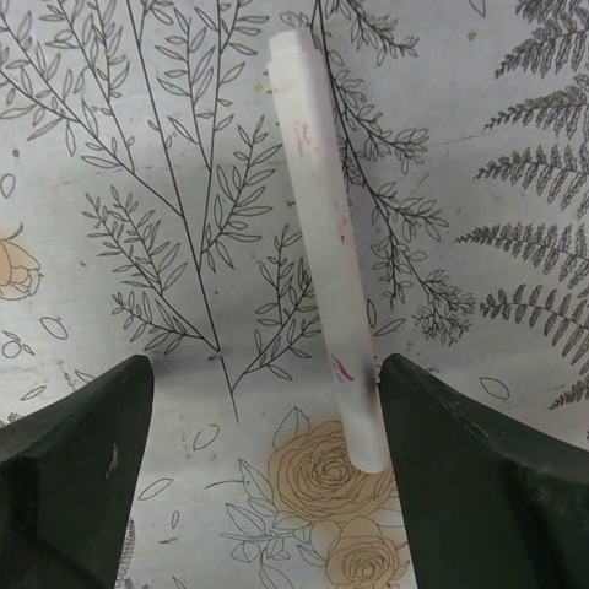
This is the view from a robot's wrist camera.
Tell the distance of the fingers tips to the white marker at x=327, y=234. It's 0.041 meters.
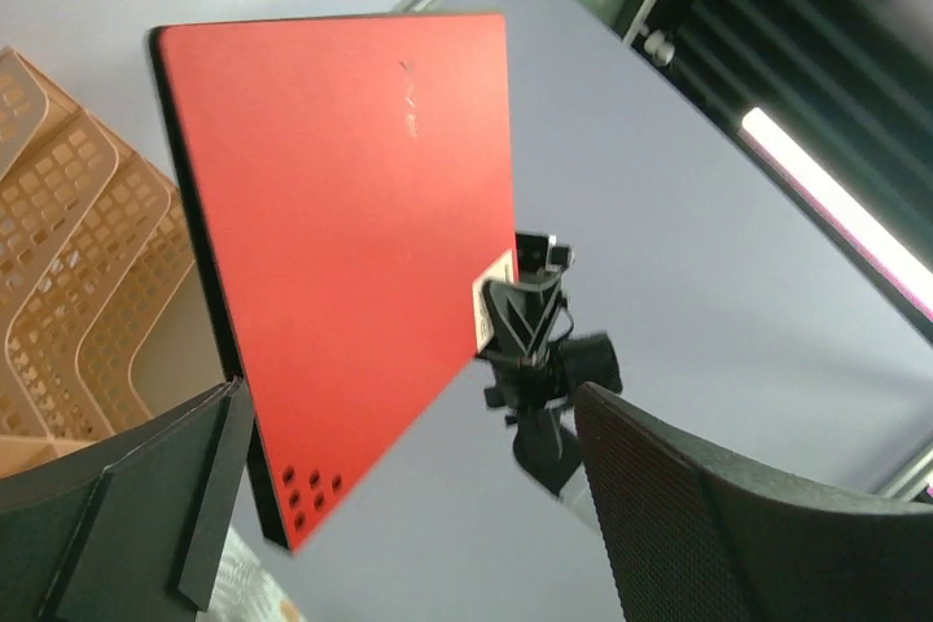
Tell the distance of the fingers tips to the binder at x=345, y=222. It's 0.155 meters.
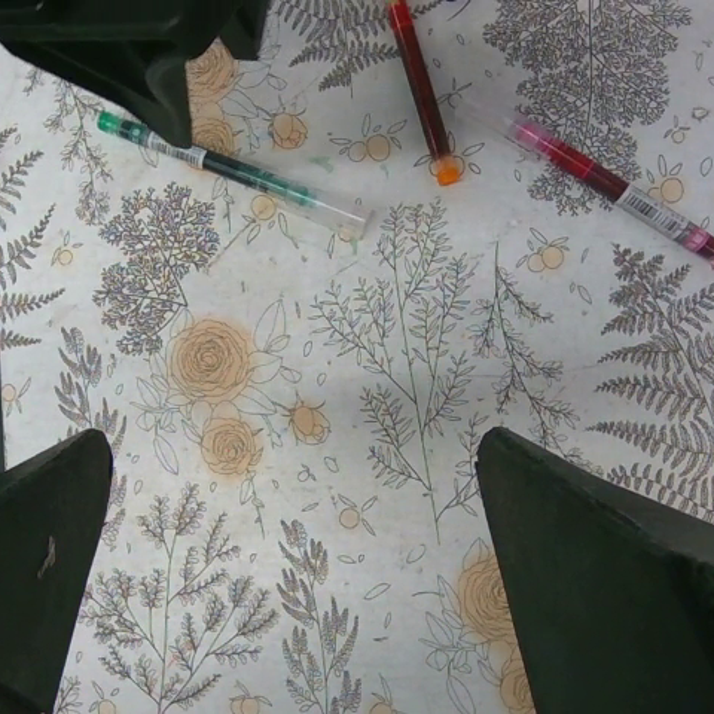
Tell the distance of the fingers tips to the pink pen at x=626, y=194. It's 0.222 meters.
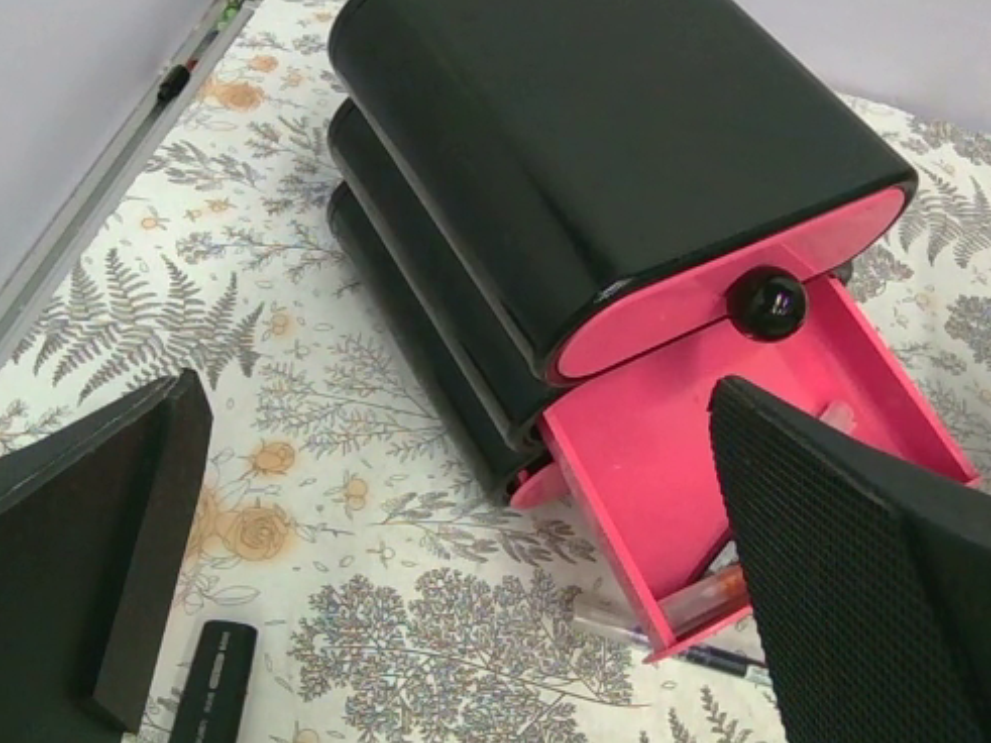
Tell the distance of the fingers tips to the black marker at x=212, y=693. It's 0.279 meters.
